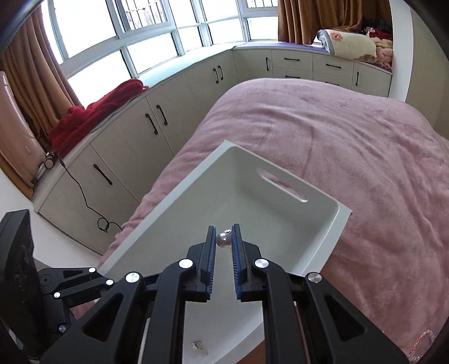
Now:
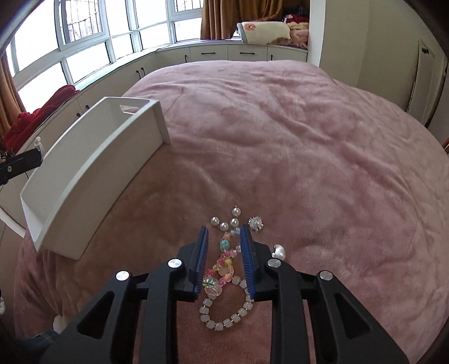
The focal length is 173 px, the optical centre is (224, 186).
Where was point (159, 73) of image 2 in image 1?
[262, 87]
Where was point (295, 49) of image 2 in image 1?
[381, 69]
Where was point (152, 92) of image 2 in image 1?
[266, 120]
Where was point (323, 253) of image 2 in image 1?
out of view
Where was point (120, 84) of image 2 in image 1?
[196, 82]
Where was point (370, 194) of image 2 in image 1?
out of view
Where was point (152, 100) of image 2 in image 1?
[341, 207]
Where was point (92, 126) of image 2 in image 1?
[205, 190]
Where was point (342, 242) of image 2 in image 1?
out of view
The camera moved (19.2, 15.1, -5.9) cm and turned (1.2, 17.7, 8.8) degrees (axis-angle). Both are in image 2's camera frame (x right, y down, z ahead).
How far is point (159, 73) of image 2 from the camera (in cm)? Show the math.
In image 1: (262, 87)
Lens distortion: too large to triangulate
Estimated depth ≈ 57.6 cm
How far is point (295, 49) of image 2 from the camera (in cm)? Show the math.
In image 1: (381, 69)
Lens distortion: too large to triangulate
Estimated depth ≈ 106.7 cm
